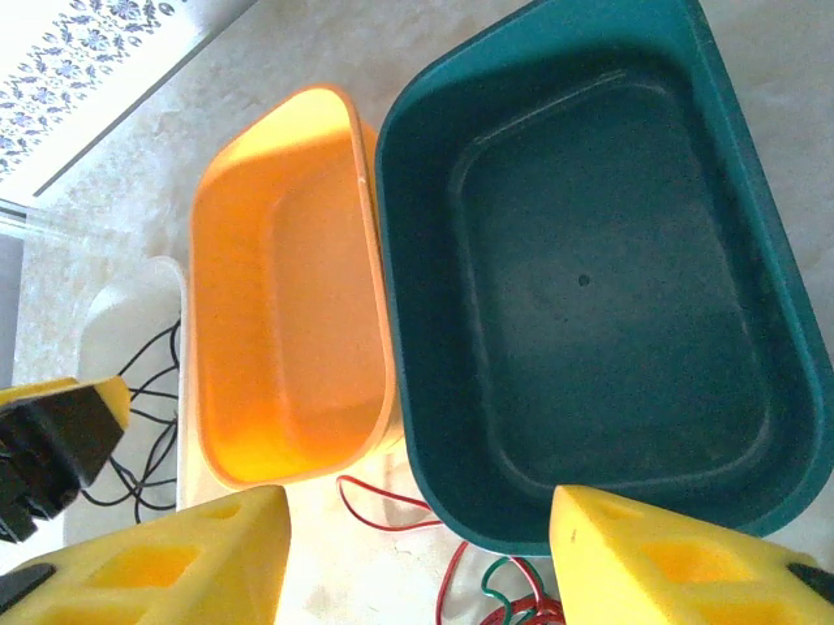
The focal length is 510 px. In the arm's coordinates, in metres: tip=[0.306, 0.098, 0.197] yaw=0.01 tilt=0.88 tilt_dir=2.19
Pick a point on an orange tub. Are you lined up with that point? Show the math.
Orange tub: at (280, 285)
Going straight down, the gripper lands at: (640, 467)
Offset right in the picture ≈ -0.251 m
Offset up in the picture ≈ 0.132 m
Picture right, in the arm's axes = (cos(yaw), sin(yaw)) = (cos(0.01), sin(0.01)) = (1.000, 0.010)
Picture up, in the arm's axes = (-sin(yaw), cos(yaw)) = (-0.010, 1.000)
Move = offset right * picture right + offset up * picture up = -0.251 * (1.000, 0.010) + 0.132 * (-0.010, 1.000) = (-0.252, 0.129) m
Goal = tip + move = (0.306, 0.098) + (-0.252, 0.129) = (0.054, 0.227) m
Length of the move = sqrt((-0.252)^2 + 0.129^2) = 0.283 m
Lined up (within 0.02 m)? 0.283 >= 0.02, so no
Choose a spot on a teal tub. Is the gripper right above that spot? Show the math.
Teal tub: at (588, 274)
Going straight down, the gripper lands at: (640, 467)
Offset right in the picture ≈ -0.016 m
Offset up in the picture ≈ 0.098 m
Picture right, in the arm's axes = (cos(yaw), sin(yaw)) = (cos(0.01), sin(0.01)) = (1.000, 0.010)
Picture up, in the arm's axes = (-sin(yaw), cos(yaw)) = (-0.010, 1.000)
Move = offset right * picture right + offset up * picture up = -0.016 * (1.000, 0.010) + 0.098 * (-0.010, 1.000) = (-0.017, 0.098) m
Goal = tip + move = (0.306, 0.098) + (-0.017, 0.098) = (0.289, 0.196) m
Length of the move = sqrt((-0.017)^2 + 0.098^2) = 0.099 m
Lined up (within 0.02 m)? 0.099 >= 0.02, so no
